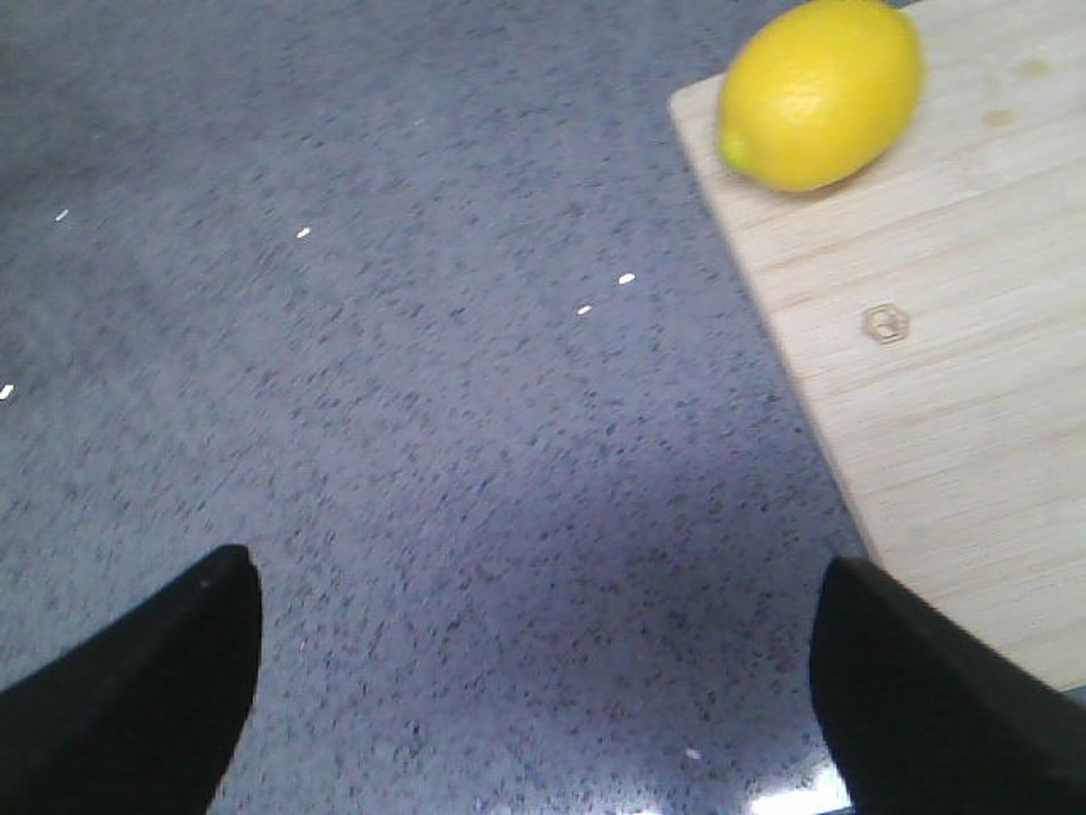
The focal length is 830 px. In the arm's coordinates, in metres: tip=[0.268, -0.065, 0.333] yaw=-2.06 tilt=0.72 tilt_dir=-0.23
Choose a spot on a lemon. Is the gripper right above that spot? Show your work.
Lemon: pixel (820, 92)
Where the gripper would land: (650, 651)
Gap right in the picture ≈ 0.070 m
Gap up in the picture ≈ 0.192 m
Picture right, in the arm's axes = (cos(yaw), sin(yaw)) = (cos(-2.06), sin(-2.06)) = (-0.470, -0.883)
Picture up, in the arm's axes = (-sin(yaw), cos(yaw)) = (0.883, -0.470)
Move = gap right × picture right + gap up × picture up = 0.070 × (-0.470, -0.883) + 0.192 × (0.883, -0.470) = (0.137, -0.152) m
New position = tip + move = (0.268, -0.065) + (0.137, -0.152) = (0.405, -0.217) m
Length of the move = √(0.137² + (-0.152)²) = 0.205 m
Lined up (within 0.02 m)? 0.205 ≥ 0.02, so no
